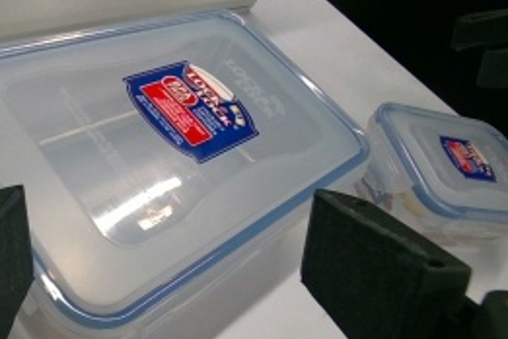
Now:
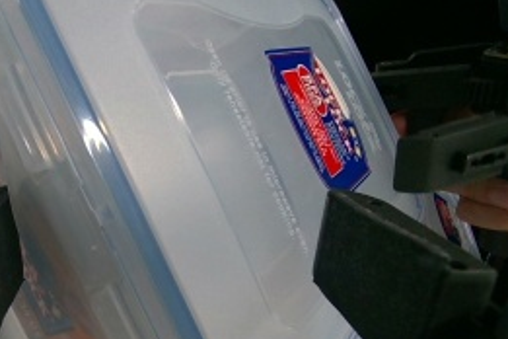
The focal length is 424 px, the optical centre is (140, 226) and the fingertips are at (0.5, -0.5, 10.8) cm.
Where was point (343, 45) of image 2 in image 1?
[247, 45]
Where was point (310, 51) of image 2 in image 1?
[185, 63]
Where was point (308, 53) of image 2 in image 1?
[182, 65]
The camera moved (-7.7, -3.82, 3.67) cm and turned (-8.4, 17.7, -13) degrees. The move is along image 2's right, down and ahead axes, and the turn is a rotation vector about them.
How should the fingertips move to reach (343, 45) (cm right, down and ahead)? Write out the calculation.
Same point in image 1: (247, 45)
Lens distortion: small
Corrected for the turn = (247, 45) rotated by (8.4, -17.7, 13) degrees = (163, -8)
Shift in x = 163 - 343 = -180 px
Pixels from centre = 163 - 140 = 23 px
Depth = (focal length * move right - pixels from centre * move ahead) / shift = (424 * (-7.7) - 23 * 3.67) / (-180) = (-3264.8 - 84.41) / (-180) = -3349.21 / (-180) = 18.6 cm
Right of the camera = (x - centre x) * depth / focal length = (343 - 140) * 18.6 / 424 = 8.9 cm
Down from the camera = (y - centre y) * depth / focal length = (45 - 226) * 18.6 / 424 = -7.9 cm
Offset = (right, down, depth) - fingertips = (8.9, -7.9, 18.6) - (0.5, -0.5, 10.8) = (8.4, -7.4, 7.8) cm
Between the fingers? no
